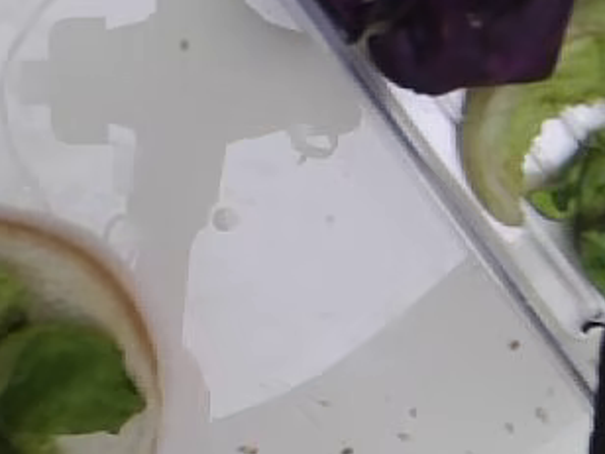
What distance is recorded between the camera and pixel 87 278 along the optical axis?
232 millimetres

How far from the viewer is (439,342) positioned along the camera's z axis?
10.31 inches

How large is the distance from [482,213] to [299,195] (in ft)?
0.16

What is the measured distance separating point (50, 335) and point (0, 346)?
1.5 centimetres

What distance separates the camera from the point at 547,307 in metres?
0.26

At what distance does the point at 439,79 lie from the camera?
0.717 feet

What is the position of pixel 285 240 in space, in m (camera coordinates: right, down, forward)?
(-0.004, 0.003, 0.248)

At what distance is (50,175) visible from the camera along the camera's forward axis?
0.24 meters

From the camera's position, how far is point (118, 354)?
23.7 centimetres

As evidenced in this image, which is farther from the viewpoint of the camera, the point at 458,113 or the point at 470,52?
the point at 458,113

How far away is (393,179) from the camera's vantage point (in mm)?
246

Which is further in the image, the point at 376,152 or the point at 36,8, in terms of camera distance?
the point at 376,152

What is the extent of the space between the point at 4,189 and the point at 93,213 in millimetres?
22

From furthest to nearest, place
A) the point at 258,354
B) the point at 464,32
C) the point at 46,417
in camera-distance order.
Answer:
1. the point at 258,354
2. the point at 46,417
3. the point at 464,32

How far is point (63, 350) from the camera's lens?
23.4 centimetres

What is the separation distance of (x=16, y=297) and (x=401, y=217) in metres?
0.10

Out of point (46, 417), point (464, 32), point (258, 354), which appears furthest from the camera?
point (258, 354)

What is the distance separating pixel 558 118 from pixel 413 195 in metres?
0.04

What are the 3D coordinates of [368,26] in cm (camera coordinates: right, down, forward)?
(1.5, -4.6, 22.0)

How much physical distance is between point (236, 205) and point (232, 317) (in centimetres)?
3.0

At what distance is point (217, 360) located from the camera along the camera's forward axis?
25.6 centimetres

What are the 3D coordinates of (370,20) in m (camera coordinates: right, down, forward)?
(0.016, -0.048, 0.219)
